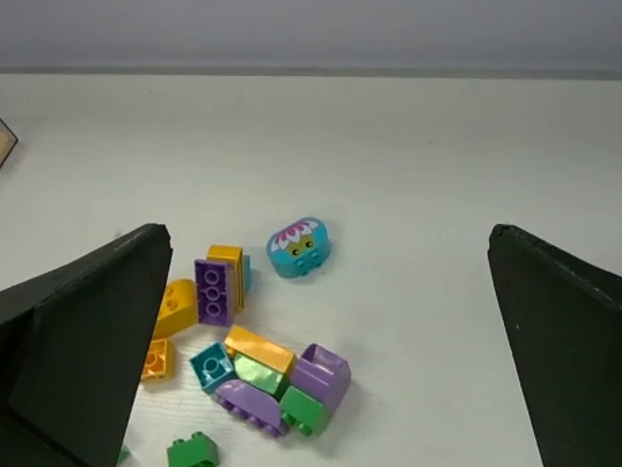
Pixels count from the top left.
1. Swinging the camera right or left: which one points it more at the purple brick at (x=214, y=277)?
left
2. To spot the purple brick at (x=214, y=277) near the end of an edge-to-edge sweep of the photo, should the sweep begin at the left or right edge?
right
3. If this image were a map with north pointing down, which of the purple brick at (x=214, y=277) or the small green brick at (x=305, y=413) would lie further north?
the small green brick
